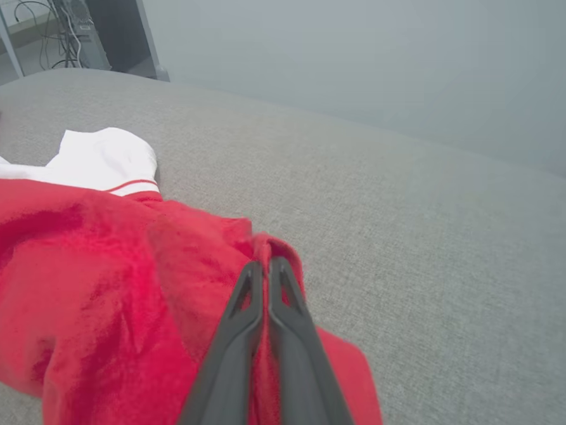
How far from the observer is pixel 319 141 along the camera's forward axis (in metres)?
0.32

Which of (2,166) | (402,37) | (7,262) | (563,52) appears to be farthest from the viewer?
(402,37)

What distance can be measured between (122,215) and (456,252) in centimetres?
22.1

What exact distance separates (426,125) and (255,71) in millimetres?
385

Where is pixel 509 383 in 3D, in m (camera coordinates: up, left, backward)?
(-0.085, -0.113, -0.153)

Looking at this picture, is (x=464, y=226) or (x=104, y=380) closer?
(x=104, y=380)

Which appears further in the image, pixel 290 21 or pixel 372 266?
pixel 290 21

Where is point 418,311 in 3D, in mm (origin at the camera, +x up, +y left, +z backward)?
(-57, -77, -180)

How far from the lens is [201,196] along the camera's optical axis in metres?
0.25

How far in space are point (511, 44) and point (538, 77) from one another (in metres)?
0.06

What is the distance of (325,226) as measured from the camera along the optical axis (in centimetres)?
22.8

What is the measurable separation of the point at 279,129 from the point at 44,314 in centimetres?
26.7

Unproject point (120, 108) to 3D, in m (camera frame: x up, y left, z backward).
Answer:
(0.129, 0.201, -0.384)

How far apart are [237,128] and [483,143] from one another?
1.548 ft

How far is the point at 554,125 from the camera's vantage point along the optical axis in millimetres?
514

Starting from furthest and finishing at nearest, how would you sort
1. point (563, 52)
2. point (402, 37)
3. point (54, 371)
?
point (402, 37) → point (563, 52) → point (54, 371)

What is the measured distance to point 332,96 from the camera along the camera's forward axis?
67.7cm

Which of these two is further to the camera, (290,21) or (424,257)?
(290,21)

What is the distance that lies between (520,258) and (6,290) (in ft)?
1.07

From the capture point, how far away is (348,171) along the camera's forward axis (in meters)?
0.28

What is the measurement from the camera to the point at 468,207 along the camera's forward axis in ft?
0.82

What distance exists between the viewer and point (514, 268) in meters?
0.21

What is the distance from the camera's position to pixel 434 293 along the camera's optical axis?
18.9cm
